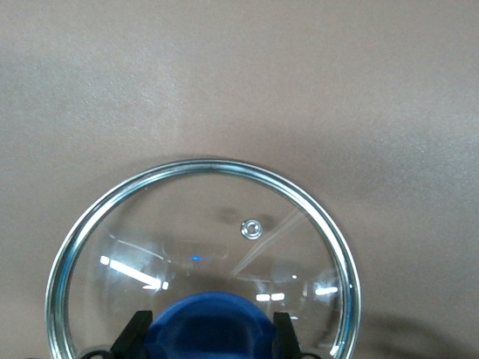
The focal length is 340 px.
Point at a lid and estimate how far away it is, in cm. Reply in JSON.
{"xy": [188, 227], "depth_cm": 19.9}
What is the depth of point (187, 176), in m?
0.192
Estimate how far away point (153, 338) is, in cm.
14.5
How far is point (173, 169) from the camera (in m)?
0.189
